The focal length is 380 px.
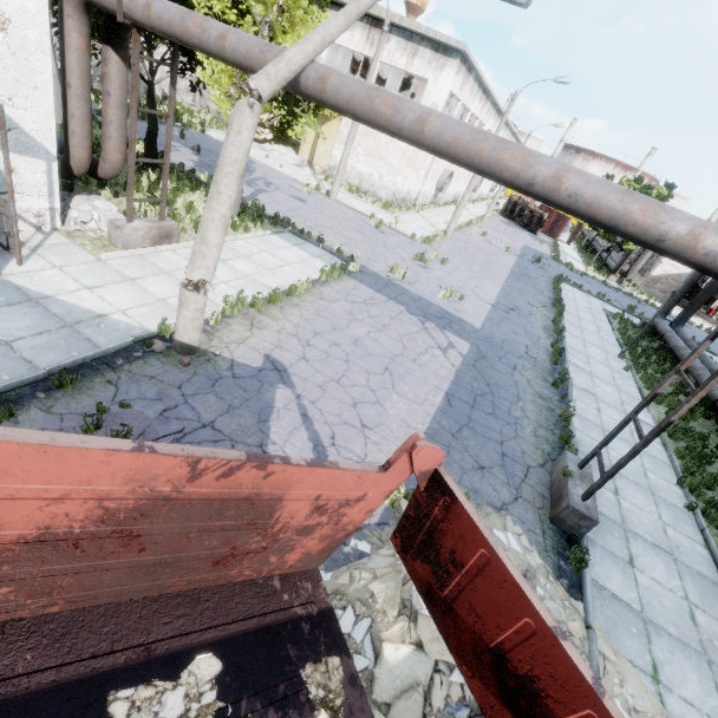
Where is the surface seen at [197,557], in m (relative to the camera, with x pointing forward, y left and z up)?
(2.51, 1.07, -1.31)

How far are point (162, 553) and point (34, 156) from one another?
403 inches

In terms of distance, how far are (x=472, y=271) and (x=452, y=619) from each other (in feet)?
65.7

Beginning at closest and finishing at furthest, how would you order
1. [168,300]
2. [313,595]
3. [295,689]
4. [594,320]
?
[295,689] → [313,595] → [168,300] → [594,320]

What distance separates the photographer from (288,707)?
258 centimetres

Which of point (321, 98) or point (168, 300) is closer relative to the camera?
point (321, 98)

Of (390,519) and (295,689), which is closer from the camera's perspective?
(295,689)

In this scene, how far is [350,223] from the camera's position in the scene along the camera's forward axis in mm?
20028

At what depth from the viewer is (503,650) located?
284 centimetres

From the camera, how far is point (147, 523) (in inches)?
80.2

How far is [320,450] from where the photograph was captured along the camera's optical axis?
264 inches

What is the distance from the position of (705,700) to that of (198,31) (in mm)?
13478

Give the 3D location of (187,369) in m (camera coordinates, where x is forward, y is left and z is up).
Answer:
(7.13, 3.26, -0.18)

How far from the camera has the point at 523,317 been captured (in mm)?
17495

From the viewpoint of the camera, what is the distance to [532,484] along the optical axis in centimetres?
805

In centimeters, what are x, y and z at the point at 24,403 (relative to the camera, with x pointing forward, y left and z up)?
(540, 484, -64)

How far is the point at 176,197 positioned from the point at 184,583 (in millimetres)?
14744

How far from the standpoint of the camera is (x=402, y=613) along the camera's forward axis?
4.29m

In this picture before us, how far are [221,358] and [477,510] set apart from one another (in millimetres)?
5711

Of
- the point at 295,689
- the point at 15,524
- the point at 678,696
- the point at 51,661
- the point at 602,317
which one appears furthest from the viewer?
the point at 602,317

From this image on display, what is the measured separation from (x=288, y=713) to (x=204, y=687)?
0.63 m

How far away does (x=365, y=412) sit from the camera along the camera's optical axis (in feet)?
26.2
